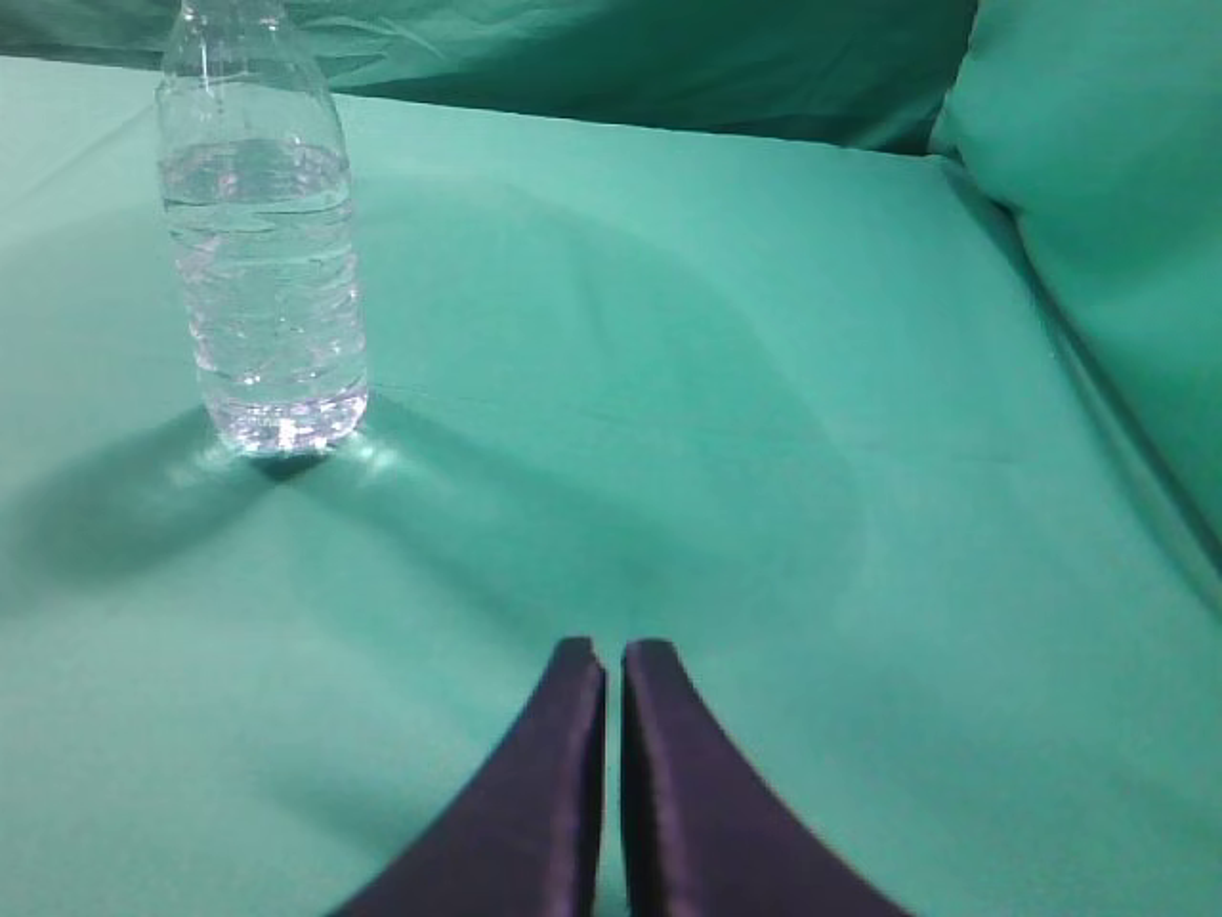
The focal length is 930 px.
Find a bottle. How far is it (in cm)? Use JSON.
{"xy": [252, 163], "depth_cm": 28.8}
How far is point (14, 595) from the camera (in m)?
0.297
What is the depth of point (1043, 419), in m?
0.403
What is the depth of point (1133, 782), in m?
0.265
